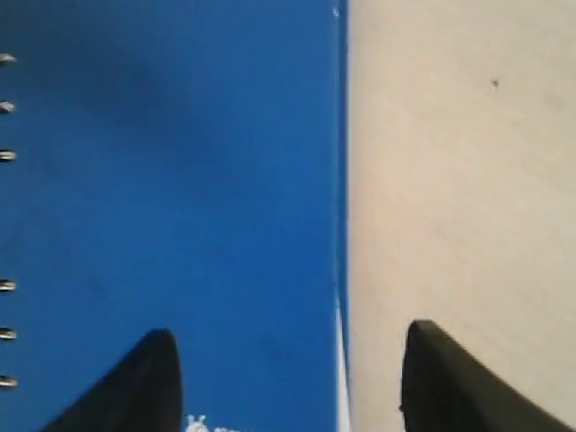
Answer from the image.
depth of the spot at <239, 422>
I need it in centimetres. 18.4 centimetres
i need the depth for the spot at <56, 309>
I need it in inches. 8.6 inches
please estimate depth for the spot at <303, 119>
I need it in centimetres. 17.2 centimetres
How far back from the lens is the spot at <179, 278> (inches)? 7.6 inches
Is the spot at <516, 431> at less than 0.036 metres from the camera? No
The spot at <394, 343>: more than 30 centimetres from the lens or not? No
